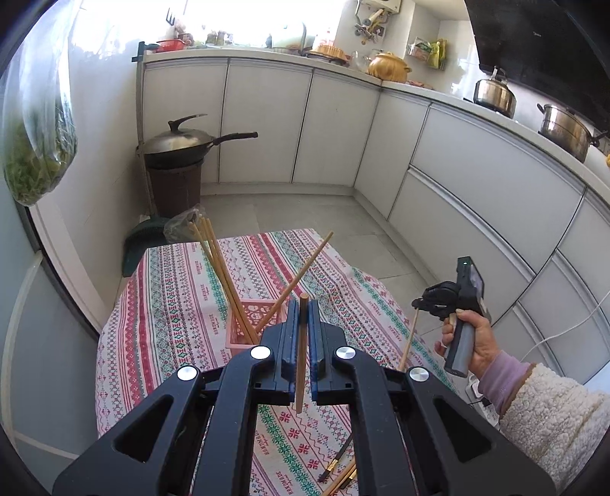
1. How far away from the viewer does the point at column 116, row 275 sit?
62.6 cm
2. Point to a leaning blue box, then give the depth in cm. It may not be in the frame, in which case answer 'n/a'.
n/a
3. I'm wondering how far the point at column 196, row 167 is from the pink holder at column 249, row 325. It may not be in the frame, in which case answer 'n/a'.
75.5 cm
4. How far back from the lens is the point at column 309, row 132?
110.2 cm
